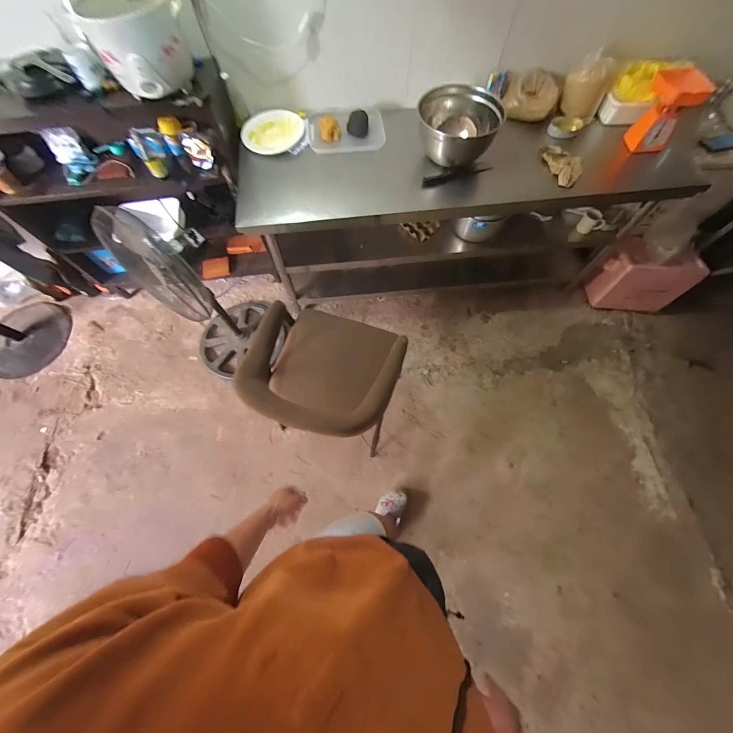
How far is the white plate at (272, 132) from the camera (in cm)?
127.9
